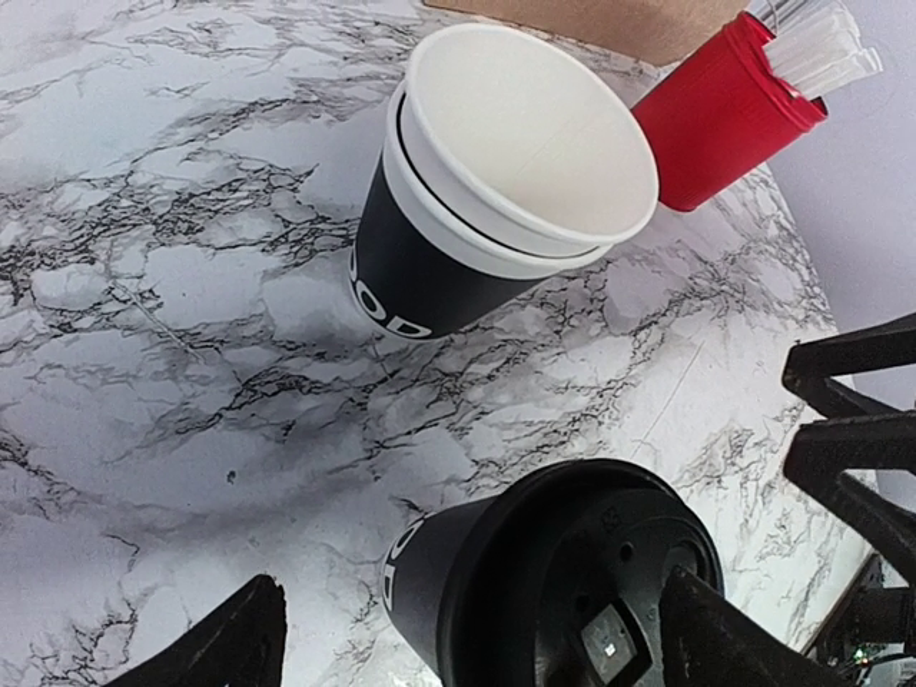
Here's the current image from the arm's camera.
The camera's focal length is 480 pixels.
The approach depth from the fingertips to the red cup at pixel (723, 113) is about 10.5 inches.
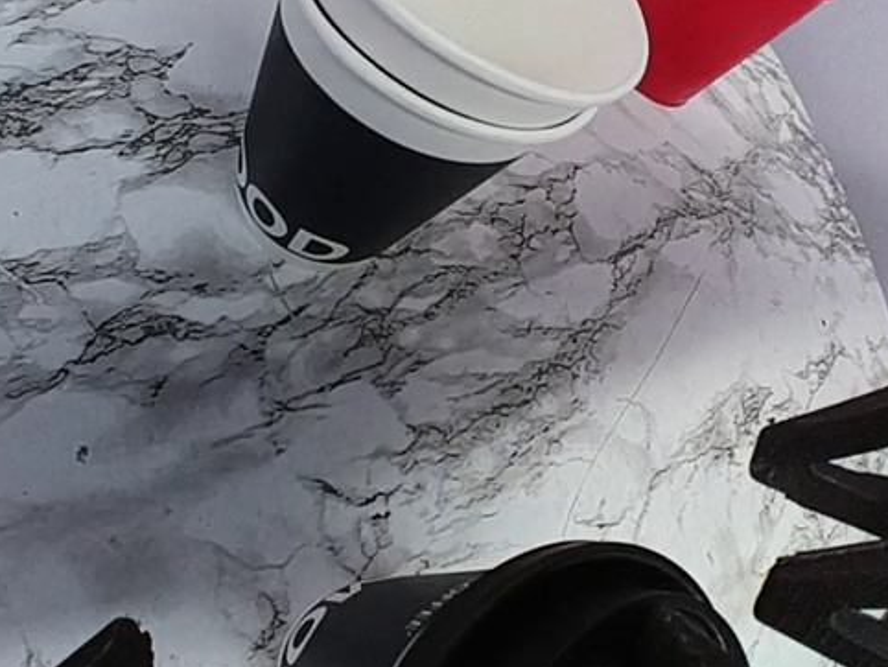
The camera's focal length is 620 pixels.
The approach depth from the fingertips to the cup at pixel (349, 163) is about 3.4 inches.
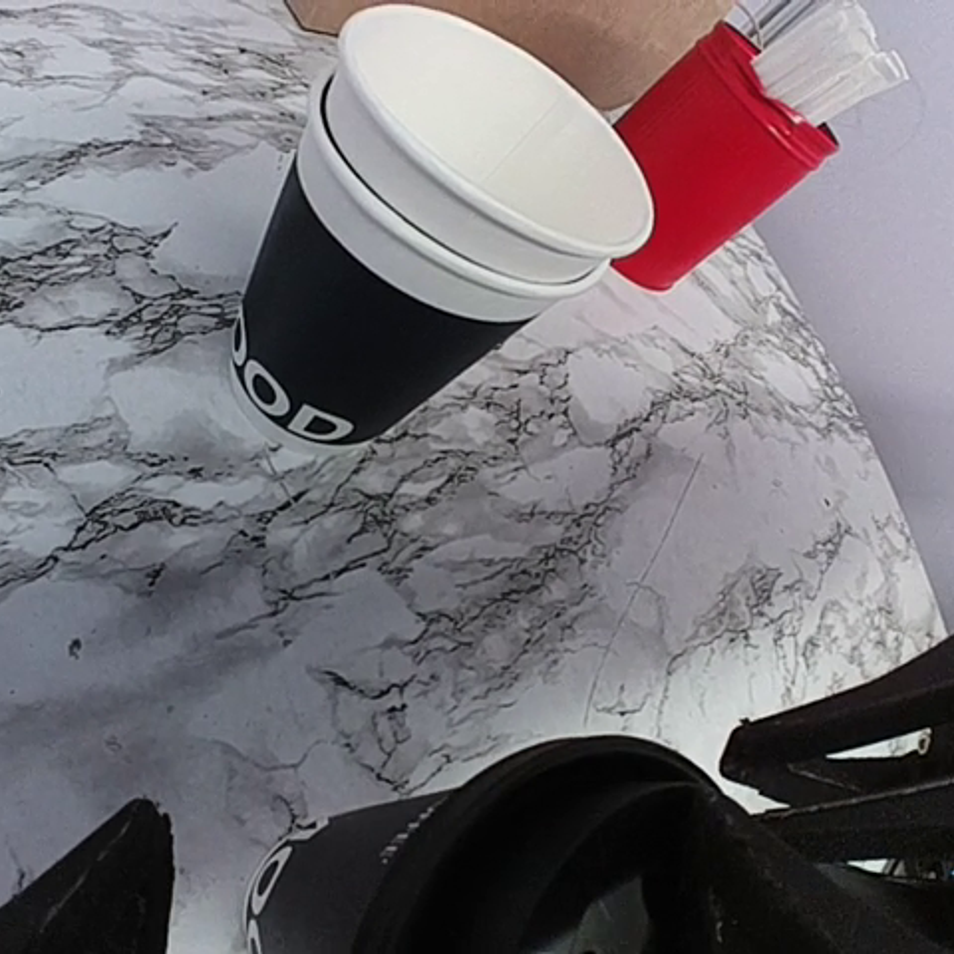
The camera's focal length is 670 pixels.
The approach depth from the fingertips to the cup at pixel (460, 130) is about 5.7 inches.
